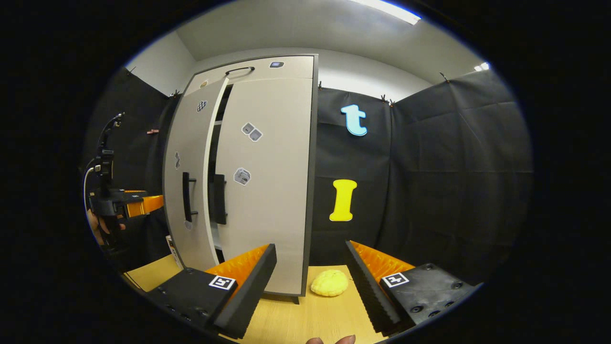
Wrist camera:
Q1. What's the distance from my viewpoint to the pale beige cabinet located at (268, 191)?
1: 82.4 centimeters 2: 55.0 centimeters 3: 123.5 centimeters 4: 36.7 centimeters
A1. 4

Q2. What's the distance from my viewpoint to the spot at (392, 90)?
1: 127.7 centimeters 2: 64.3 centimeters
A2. 1

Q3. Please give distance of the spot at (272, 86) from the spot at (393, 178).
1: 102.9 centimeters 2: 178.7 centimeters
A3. 1

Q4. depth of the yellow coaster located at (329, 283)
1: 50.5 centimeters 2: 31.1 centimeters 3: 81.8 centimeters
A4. 1

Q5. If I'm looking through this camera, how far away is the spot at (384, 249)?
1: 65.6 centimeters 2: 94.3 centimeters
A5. 2

